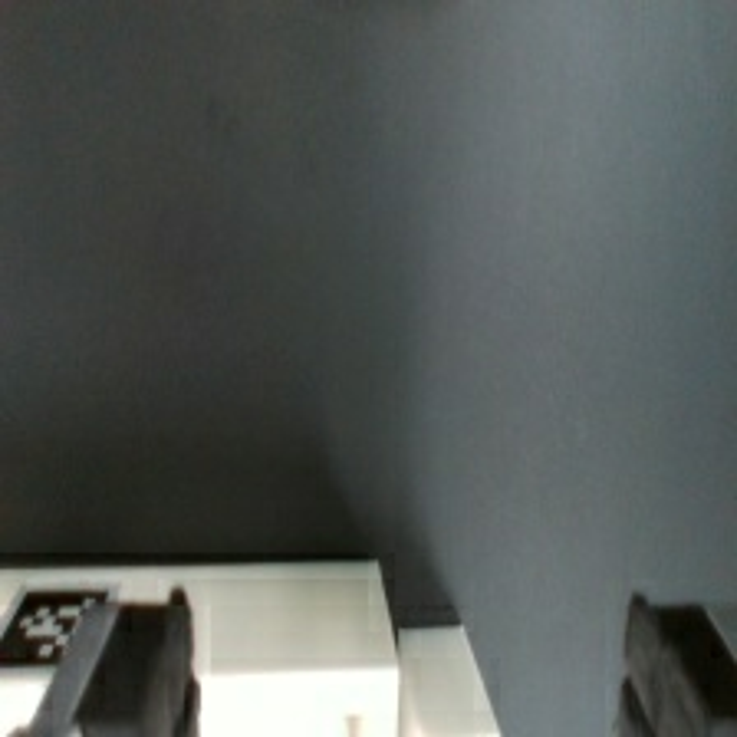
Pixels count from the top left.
Operator: Find the distance between pixel (445, 409) and the camera. Report lengths in m.
Robot: 0.150
Operator: If you measured straight from pixel (8, 452) to pixel (383, 564) with a ruler, what would you get, in m?
Robot: 0.100
Operator: What's the distance to pixel (8, 452) from the camera position, in m?
Robot: 0.133
Operator: So how far away from us is pixel (406, 564) in this picture, in m?
Robot: 0.154
Operator: Hey, which is nearer the camera, pixel (139, 166) or pixel (383, 564)?
Robot: pixel (139, 166)
Operator: How long would a straight line from pixel (445, 409) to pixel (139, 166) be, in m?
Robot: 0.088
